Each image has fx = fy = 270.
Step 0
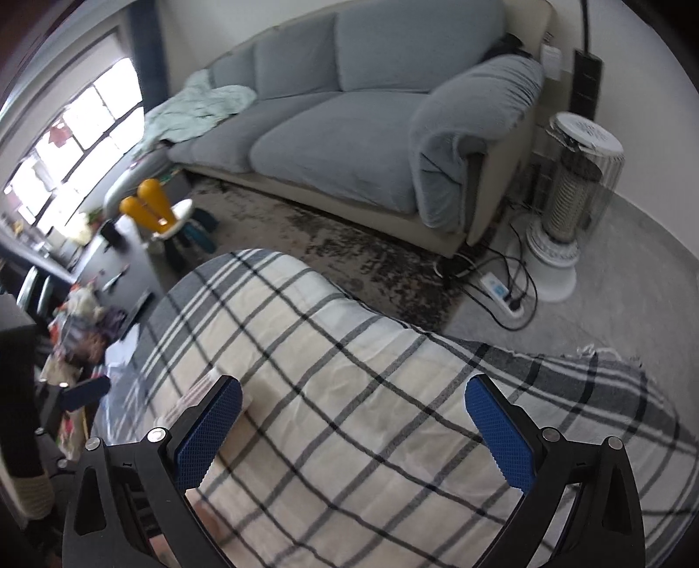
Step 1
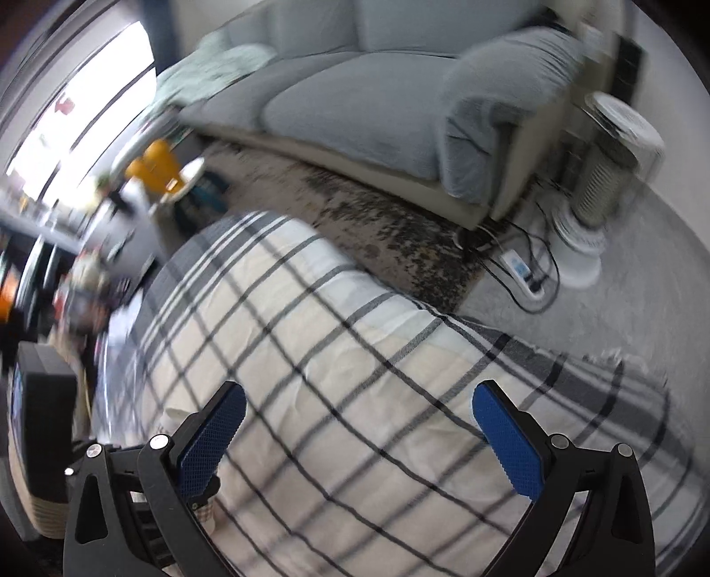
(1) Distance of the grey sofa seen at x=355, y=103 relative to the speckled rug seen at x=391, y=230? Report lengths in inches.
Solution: 16.4 inches.
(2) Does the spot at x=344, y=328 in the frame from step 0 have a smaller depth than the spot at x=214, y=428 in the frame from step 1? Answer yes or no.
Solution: No.
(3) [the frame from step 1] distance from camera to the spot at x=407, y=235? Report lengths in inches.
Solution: 32.6 inches.
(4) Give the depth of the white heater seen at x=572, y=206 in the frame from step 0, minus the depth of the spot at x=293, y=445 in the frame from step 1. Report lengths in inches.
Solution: 10.4 inches.
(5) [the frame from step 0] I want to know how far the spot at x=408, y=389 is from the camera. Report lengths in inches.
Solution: 8.8 inches.
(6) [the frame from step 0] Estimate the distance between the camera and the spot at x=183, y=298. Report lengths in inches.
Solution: 13.8 inches.
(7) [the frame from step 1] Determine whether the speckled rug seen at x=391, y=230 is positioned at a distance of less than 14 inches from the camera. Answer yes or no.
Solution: No.
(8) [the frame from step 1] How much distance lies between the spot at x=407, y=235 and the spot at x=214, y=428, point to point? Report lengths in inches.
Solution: 32.2 inches.
